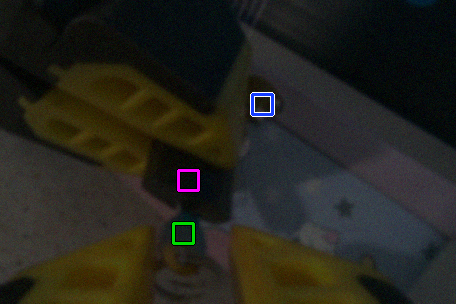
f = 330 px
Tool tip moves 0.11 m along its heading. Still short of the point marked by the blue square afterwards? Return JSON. {"value": false}
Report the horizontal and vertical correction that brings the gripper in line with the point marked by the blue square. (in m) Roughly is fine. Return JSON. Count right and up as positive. {"right_m": 0.03, "up_m": 0.02}
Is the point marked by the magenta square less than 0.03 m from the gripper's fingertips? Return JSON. {"value": true}
